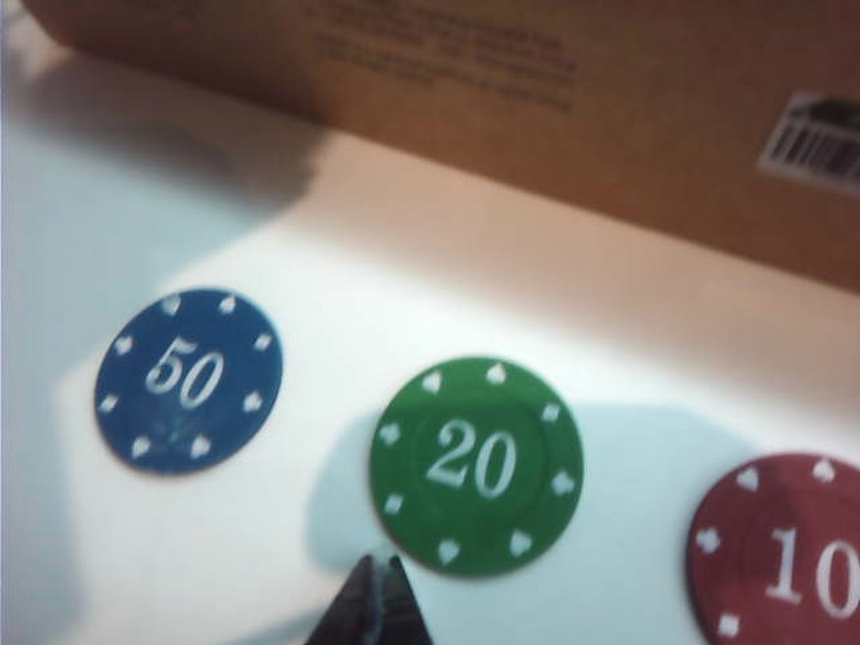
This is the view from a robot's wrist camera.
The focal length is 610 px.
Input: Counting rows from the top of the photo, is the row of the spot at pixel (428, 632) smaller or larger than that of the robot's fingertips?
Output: larger
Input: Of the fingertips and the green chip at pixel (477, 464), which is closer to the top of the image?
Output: the green chip at pixel (477, 464)
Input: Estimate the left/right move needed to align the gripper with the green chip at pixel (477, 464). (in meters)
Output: right 0.016 m
